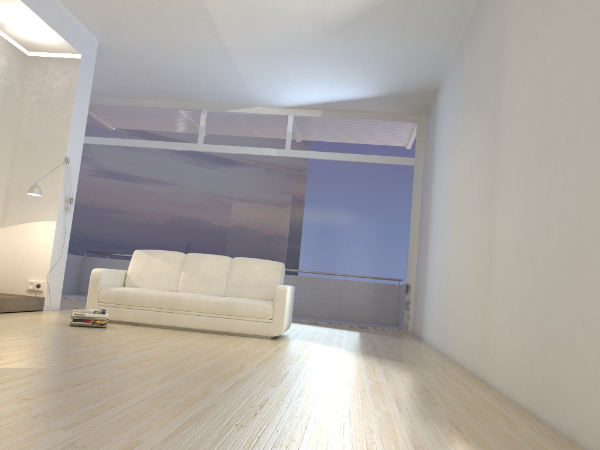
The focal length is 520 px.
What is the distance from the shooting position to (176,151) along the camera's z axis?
1395 centimetres

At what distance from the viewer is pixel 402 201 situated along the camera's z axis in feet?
28.2

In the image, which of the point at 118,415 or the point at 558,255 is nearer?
the point at 118,415

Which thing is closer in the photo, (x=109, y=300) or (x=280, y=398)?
(x=280, y=398)

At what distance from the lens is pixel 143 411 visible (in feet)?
7.02

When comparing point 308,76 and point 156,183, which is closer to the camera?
point 308,76

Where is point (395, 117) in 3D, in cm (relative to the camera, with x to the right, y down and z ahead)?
(161, -181, 874)

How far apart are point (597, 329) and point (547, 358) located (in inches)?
22.4

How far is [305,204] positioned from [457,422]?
6.43 m

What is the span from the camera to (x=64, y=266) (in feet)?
21.6

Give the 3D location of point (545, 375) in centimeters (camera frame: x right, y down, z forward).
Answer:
(127, 78, 268)

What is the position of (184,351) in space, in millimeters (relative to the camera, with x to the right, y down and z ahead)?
(-882, 967, 3978)

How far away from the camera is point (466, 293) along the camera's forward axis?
4625mm

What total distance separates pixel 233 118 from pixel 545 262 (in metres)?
7.44

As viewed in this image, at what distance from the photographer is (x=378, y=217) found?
859 cm

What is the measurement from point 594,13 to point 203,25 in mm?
4809

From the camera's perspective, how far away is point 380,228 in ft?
28.1

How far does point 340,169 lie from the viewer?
875cm

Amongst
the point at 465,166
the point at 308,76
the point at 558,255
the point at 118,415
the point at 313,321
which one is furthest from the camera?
the point at 313,321

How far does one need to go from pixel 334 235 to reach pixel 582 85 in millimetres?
6216

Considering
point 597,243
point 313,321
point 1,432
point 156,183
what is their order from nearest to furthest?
point 1,432 → point 597,243 → point 313,321 → point 156,183

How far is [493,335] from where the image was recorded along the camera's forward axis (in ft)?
12.1

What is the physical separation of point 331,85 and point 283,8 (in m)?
2.16
